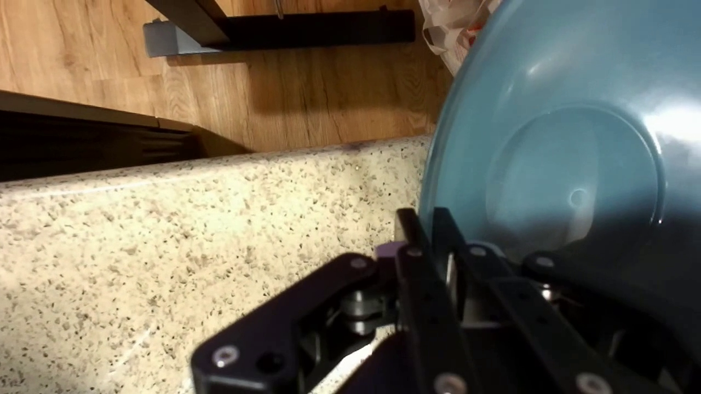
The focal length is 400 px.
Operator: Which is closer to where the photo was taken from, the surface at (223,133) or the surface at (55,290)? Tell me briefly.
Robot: Closer: the surface at (55,290)
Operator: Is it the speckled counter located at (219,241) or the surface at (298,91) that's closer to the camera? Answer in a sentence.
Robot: That's the speckled counter located at (219,241).
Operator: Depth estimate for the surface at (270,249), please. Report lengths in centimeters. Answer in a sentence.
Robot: The depth is 28.4 centimetres.
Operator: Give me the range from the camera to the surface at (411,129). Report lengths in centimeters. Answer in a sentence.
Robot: It's about 111.5 centimetres away.
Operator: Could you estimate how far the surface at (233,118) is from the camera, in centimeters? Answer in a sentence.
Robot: The camera is 107.5 centimetres from the surface at (233,118).
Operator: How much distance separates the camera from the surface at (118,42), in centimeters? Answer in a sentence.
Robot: I'd estimate 102.9 centimetres.
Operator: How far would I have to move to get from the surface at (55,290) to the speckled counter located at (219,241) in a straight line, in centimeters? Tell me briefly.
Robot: Estimated: 11.5 centimetres.
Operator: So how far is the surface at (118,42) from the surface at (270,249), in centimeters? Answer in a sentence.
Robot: I'd say 101.7 centimetres.
